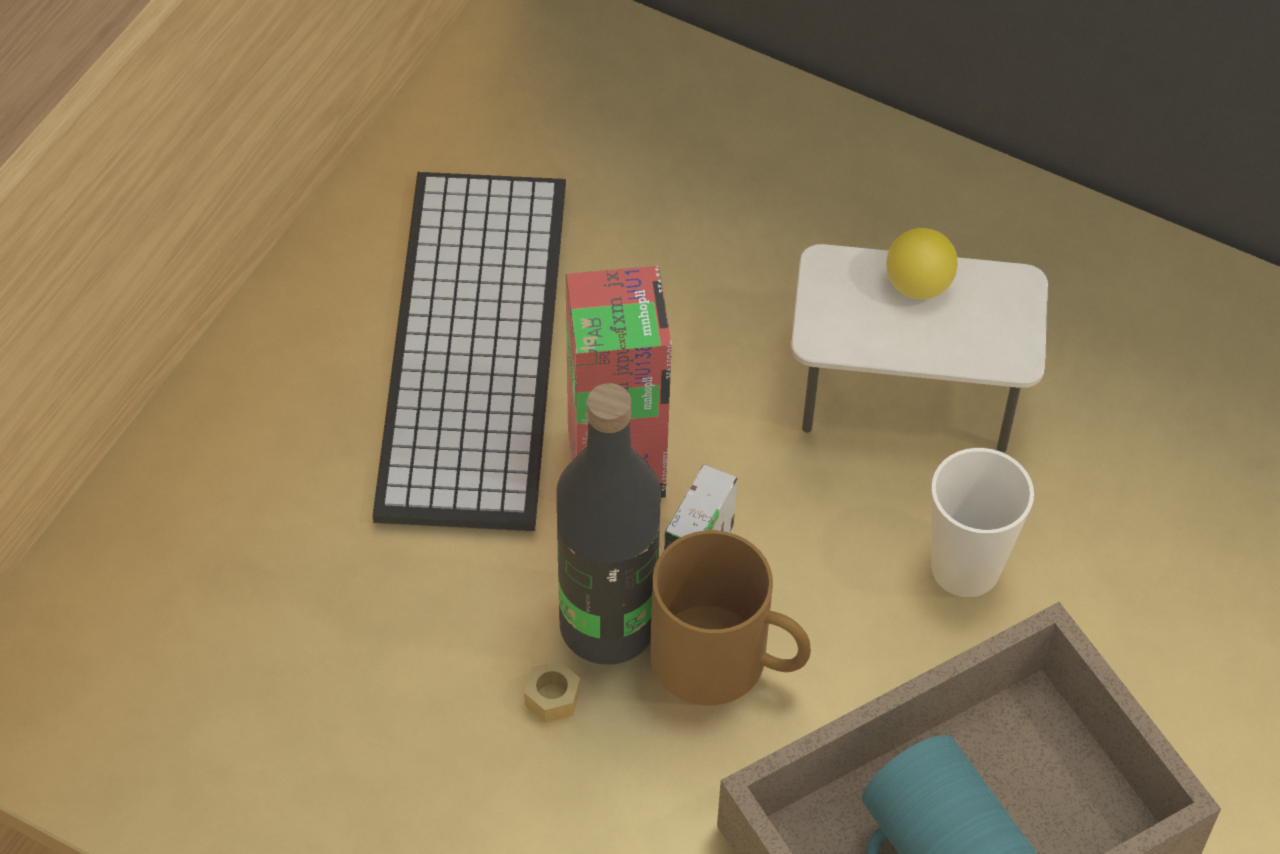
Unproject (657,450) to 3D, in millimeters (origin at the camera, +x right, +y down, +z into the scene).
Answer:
(14, 18, 2077)

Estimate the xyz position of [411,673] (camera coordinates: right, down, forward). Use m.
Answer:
(-0.176, 0.190, 2.040)

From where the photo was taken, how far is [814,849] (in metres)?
1.957

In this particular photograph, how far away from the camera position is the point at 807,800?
77.95 inches

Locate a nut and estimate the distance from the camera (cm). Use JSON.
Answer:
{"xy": [548, 677], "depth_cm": 202.7}

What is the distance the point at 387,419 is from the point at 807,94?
514 millimetres

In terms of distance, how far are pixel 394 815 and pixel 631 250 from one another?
566 mm

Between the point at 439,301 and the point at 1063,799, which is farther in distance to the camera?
the point at 439,301

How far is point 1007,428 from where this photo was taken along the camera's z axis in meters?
2.136

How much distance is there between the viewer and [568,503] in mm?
1897

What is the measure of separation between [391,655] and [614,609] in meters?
0.192

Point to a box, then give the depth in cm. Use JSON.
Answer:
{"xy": [621, 354], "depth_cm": 196.5}

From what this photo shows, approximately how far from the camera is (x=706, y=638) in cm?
194.4

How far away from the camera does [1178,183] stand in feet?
7.472

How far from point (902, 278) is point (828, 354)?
3.28 inches

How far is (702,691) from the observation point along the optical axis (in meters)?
2.010

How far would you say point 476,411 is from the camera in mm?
2163

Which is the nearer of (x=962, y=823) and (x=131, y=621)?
(x=962, y=823)

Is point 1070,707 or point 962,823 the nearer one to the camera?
point 962,823
